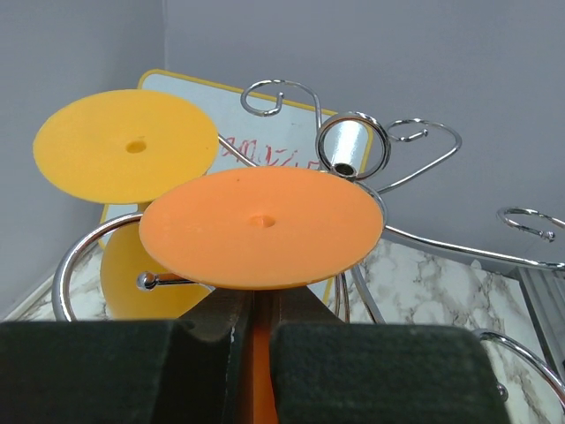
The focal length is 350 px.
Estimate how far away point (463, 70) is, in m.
0.512
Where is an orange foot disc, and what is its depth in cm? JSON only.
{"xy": [261, 227], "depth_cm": 10.7}
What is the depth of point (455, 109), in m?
0.552
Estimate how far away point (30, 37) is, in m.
0.362
